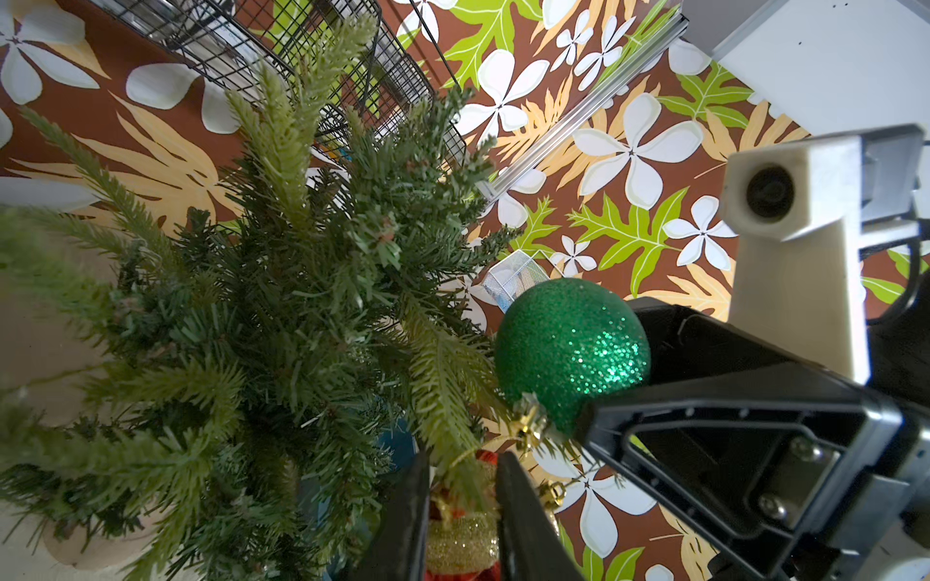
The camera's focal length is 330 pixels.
Which side of the tree would I tap, right or left as seen in the image, to move it closer to the green bauble?
Left
Packing a shelf left to right in the order shown in the photo, does the tree go in after or before the green bauble?
Before
